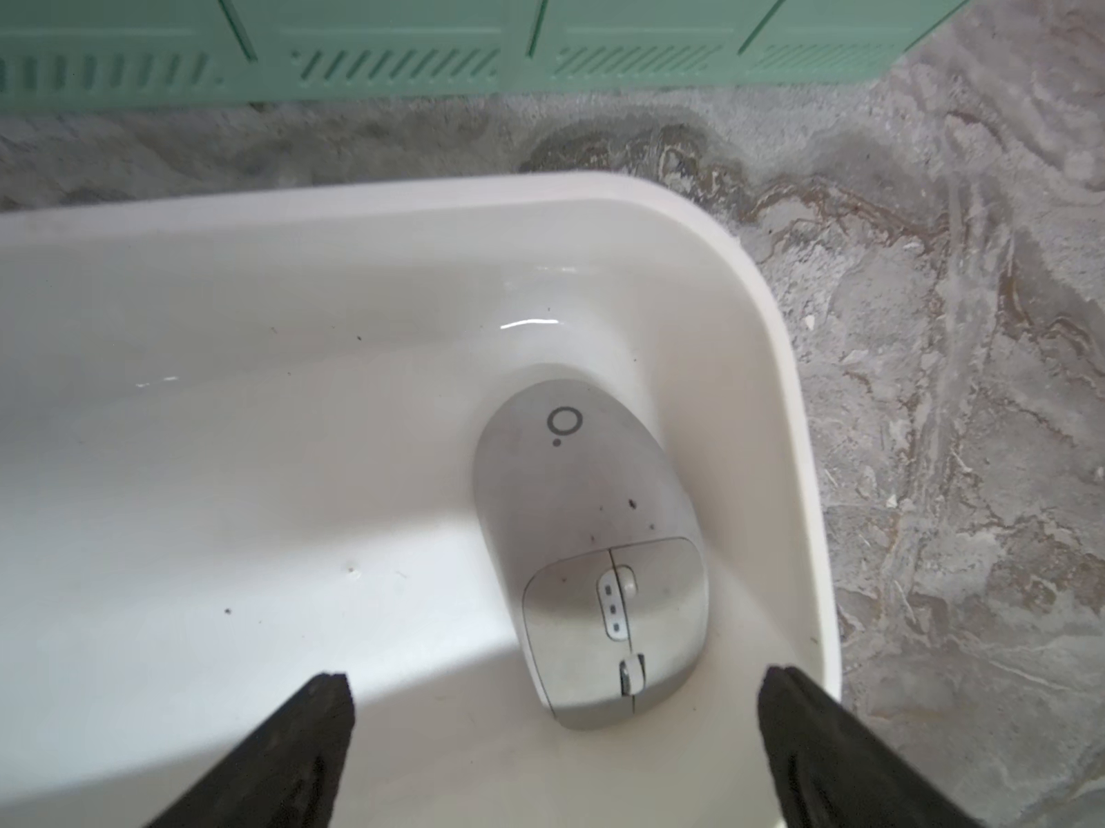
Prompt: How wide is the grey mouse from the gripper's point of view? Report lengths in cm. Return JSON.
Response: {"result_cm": 6.1}

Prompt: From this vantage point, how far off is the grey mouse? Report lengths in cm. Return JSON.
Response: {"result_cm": 12.8}

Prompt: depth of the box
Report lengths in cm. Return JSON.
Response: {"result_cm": 11.0}

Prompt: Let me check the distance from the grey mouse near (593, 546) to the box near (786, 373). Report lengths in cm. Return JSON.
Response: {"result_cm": 6.4}

